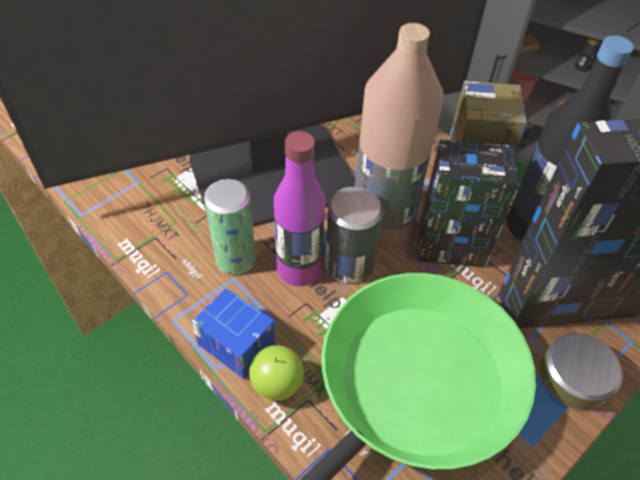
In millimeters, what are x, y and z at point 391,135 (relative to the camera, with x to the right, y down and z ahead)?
(79, -116, 699)

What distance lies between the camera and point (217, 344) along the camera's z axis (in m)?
0.714

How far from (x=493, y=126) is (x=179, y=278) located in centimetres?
44.0

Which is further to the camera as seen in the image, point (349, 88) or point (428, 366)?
point (349, 88)

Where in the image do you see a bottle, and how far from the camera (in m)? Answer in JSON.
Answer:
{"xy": [399, 133], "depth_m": 0.694}

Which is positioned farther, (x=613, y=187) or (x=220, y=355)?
(x=220, y=355)

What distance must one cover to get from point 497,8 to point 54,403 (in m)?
1.639

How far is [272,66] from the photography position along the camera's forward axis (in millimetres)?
778

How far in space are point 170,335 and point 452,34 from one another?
539 mm

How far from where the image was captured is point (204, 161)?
0.939 metres

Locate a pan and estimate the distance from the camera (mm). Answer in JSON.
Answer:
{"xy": [424, 374], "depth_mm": 746}

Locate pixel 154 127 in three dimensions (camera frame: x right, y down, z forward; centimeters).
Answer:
(-20.7, -14.1, 78.6)

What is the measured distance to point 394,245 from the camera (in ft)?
2.826

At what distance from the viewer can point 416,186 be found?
2.549ft

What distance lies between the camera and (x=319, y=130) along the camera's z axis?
98.6 centimetres

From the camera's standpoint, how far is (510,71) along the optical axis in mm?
1821

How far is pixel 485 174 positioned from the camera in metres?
0.721

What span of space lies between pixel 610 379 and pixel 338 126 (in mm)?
540

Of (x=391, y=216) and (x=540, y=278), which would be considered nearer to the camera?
(x=540, y=278)
